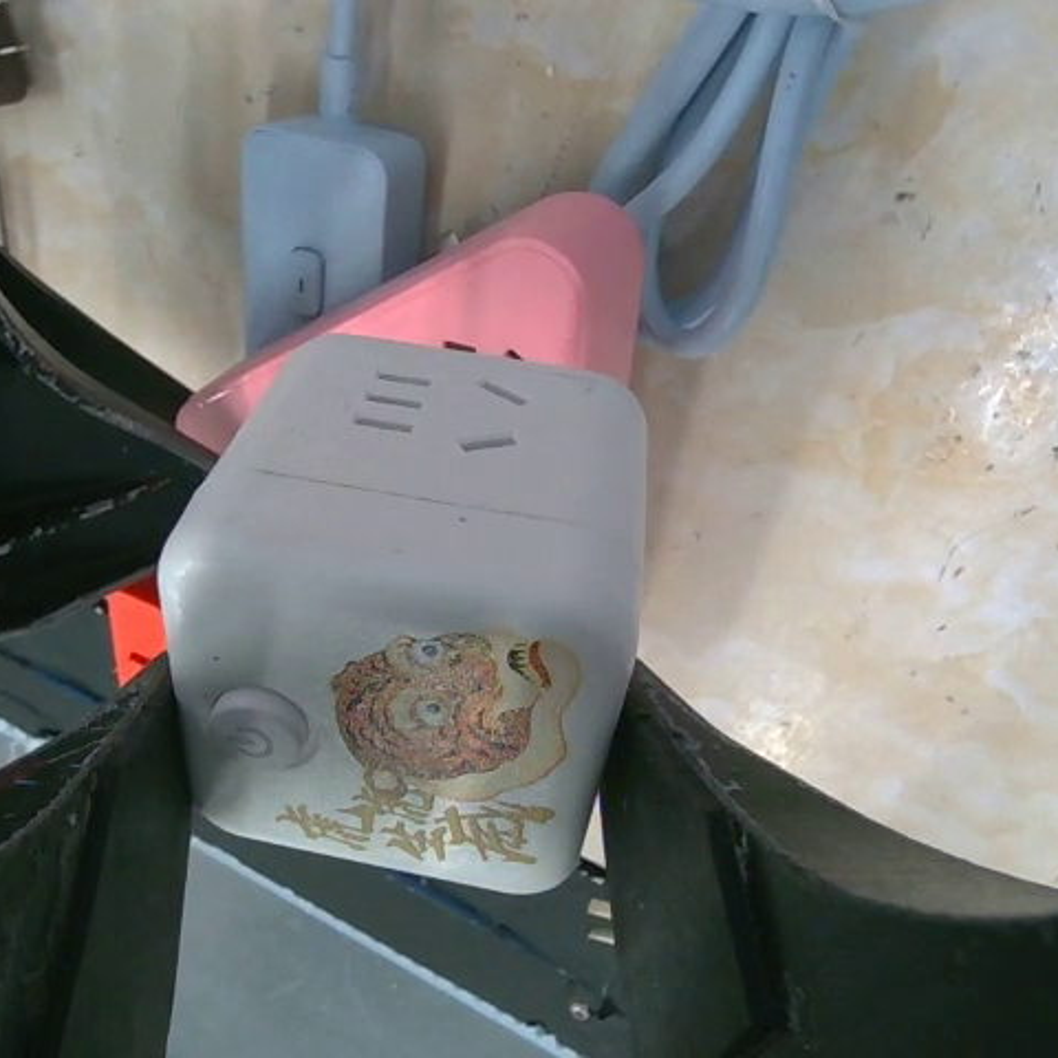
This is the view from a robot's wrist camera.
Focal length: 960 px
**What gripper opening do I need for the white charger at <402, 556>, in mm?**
around 54 mm

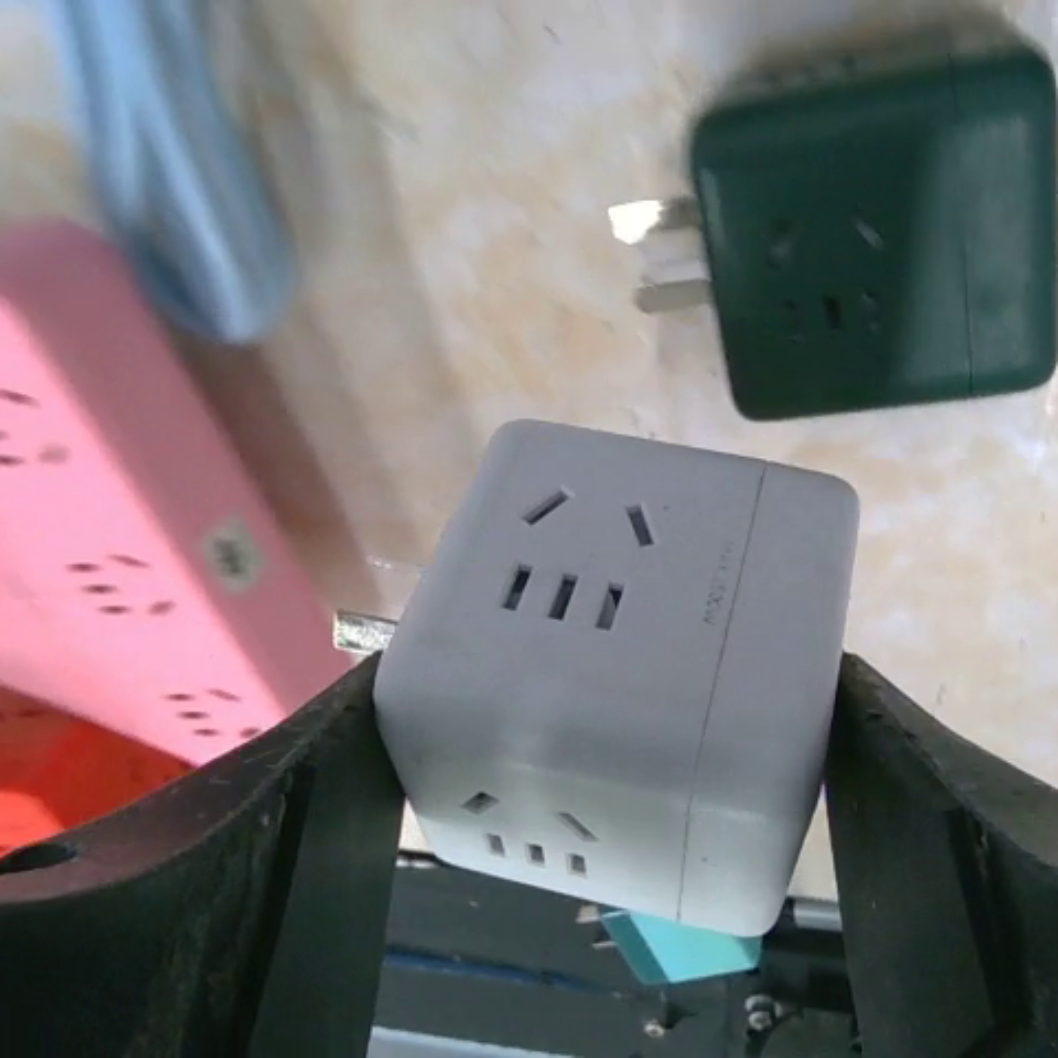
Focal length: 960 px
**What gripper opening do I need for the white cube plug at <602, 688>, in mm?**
around 55 mm

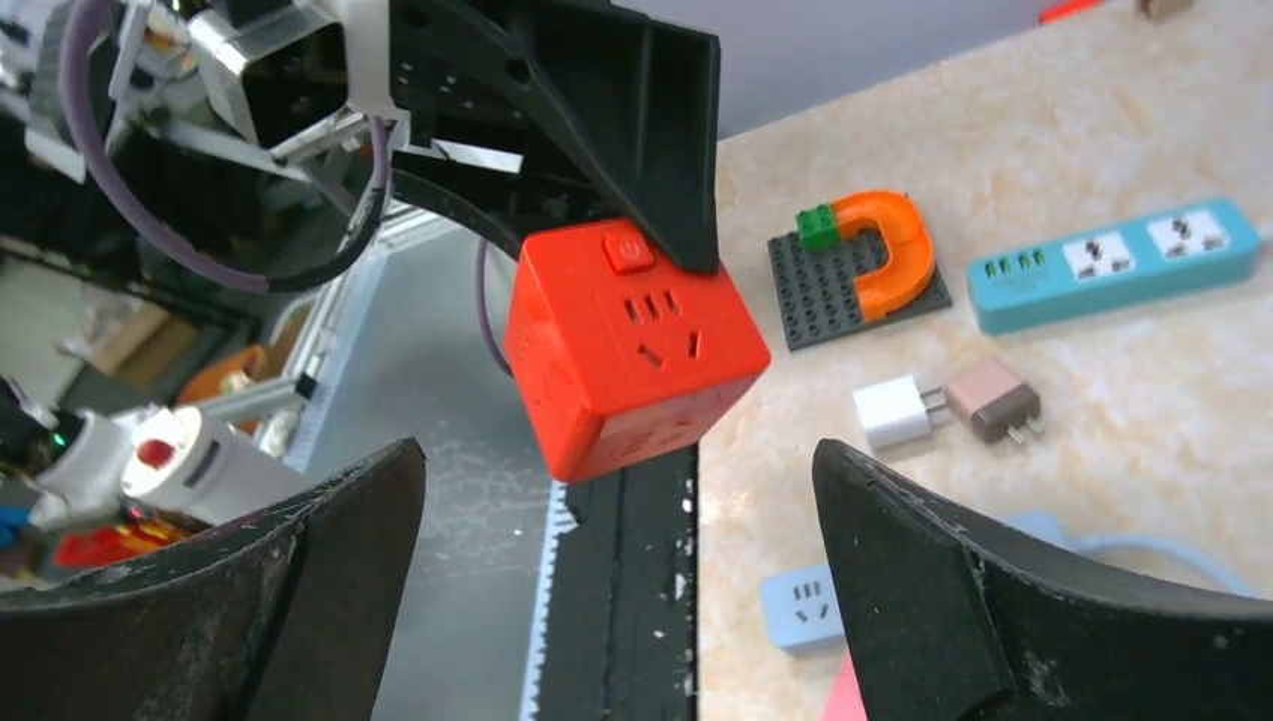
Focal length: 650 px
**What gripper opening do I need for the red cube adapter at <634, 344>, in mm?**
around 78 mm

